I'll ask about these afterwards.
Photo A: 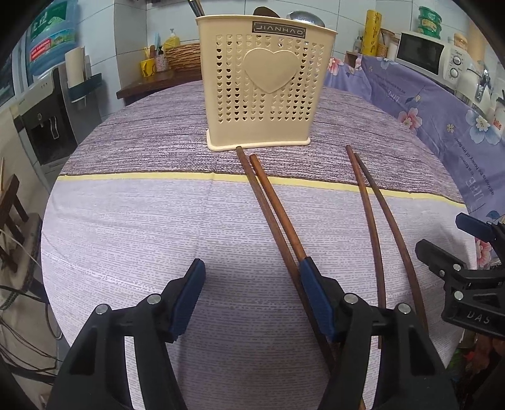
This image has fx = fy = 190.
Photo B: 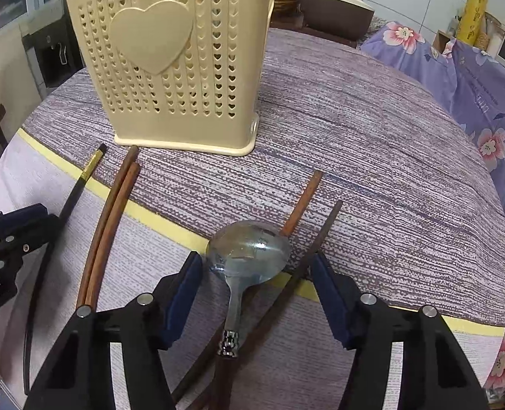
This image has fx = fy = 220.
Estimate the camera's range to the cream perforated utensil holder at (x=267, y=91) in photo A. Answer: 0.172 m
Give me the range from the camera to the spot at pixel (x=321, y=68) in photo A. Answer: 0.156 m
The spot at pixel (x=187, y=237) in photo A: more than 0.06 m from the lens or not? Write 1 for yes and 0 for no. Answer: 1
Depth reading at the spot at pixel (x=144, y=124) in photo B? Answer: 0.158 m
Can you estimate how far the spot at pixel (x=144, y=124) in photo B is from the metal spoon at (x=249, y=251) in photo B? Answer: 0.132 m
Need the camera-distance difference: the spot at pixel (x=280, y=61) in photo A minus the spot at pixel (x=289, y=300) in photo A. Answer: 0.032 m
